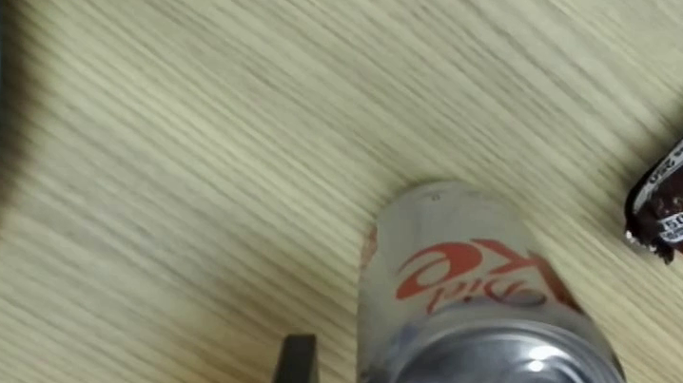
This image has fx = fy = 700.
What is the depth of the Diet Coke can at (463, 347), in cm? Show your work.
Actual span ≈ 5.2 cm
Opposite edges: (357, 355), (606, 337)
Apparent span = √((606 - 357)² + (355 - 337)²) = 250 px
Distance = focal length · actual span / apparent span = 700 · 5.2 / 250 = 14.6 cm
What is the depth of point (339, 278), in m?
0.24
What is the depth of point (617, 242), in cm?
23.3
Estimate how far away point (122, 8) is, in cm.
20.6
